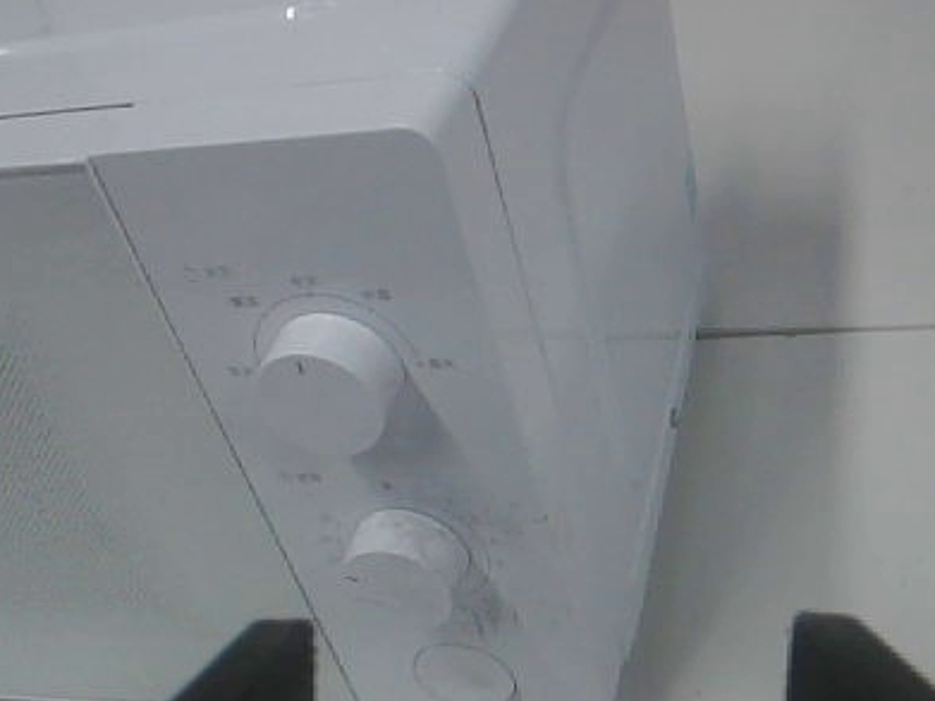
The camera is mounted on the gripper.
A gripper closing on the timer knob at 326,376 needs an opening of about 3.4 centimetres.
